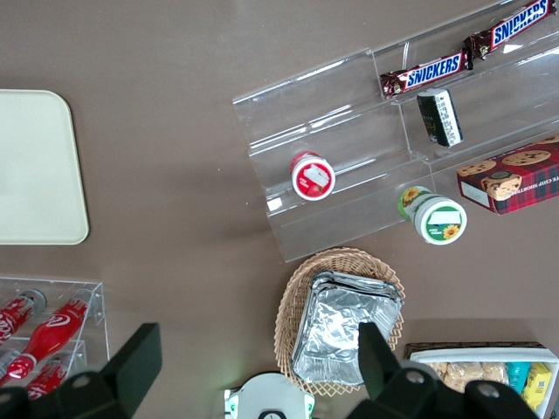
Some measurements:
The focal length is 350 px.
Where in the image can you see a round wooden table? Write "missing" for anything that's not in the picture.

missing

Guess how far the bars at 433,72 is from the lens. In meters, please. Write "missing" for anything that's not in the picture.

0.486 m

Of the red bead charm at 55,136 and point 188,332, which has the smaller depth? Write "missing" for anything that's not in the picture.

missing

